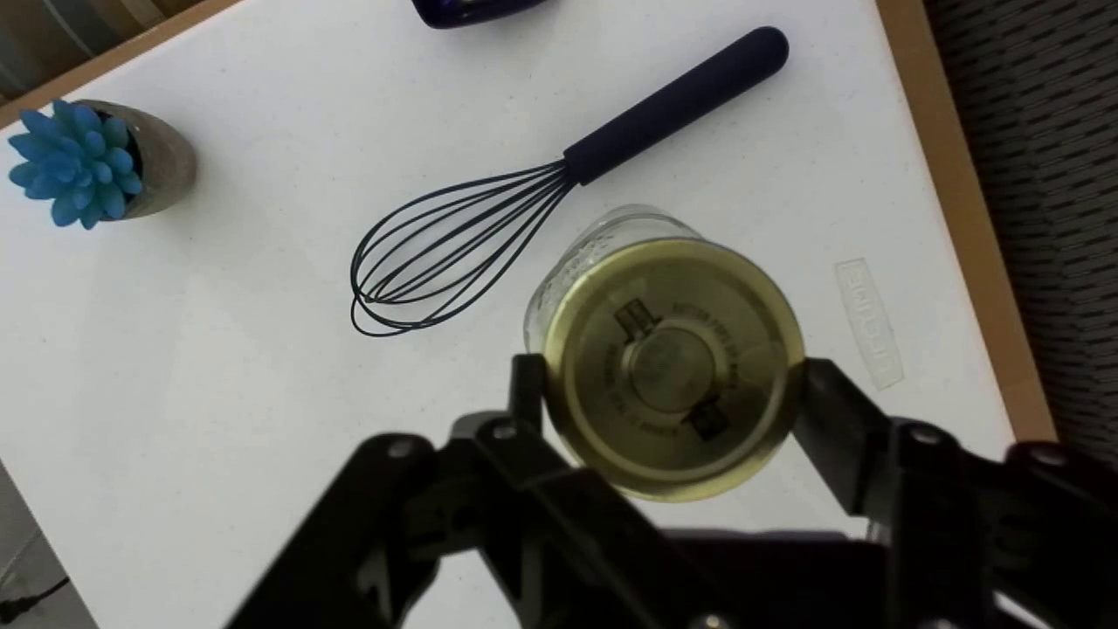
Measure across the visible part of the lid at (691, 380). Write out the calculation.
True size: about 6.4 cm
Edge pixels: (569, 291), (778, 445)
Size in the image = sqrt((778 - 569)^2 + (445 - 291)^2) = 260 px
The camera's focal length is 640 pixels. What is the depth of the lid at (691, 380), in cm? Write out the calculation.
Distance from the camera = focal length * true size / size in the image = 640 * 6.4 / 260 = 15.8 cm
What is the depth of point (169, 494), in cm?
43.1
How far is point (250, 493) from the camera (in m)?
0.424
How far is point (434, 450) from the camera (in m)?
0.118
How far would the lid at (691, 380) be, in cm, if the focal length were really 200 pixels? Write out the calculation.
Distance from the camera = focal length * true size / size in the image = 200 * 6.4 / 260 = 4.9 cm
